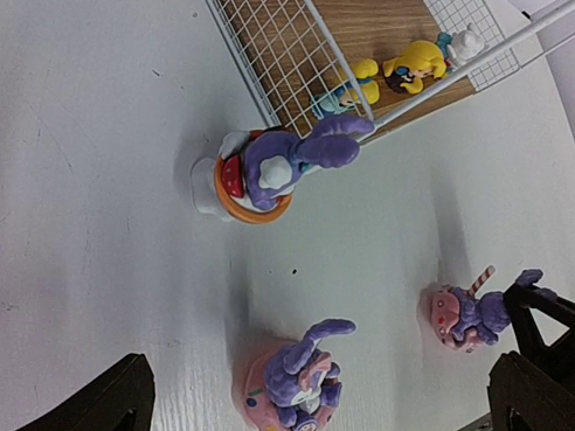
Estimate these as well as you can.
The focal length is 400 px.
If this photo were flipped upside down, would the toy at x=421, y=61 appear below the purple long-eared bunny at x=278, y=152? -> yes
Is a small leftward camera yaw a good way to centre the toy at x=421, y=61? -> no
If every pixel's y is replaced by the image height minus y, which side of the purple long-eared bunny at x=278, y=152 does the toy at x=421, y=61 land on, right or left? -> right
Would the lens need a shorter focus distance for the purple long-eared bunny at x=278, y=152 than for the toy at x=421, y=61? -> yes
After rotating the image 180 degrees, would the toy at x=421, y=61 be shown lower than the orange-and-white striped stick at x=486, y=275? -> yes
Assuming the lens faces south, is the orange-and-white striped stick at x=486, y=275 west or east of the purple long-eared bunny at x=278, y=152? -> west
